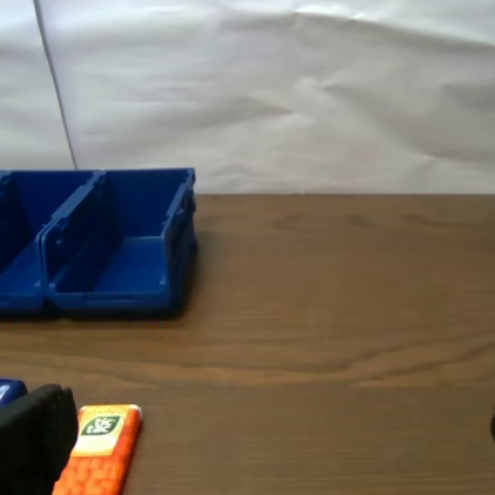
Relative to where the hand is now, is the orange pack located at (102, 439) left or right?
left
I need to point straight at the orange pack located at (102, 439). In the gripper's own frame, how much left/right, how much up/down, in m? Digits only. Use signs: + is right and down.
[-0.112, 0.149]
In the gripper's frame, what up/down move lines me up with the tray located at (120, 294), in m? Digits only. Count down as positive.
0.129
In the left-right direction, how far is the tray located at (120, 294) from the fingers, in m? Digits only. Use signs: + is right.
-0.141
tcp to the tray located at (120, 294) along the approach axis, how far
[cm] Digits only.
22.7
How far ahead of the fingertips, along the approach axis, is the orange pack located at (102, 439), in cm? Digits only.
10.5
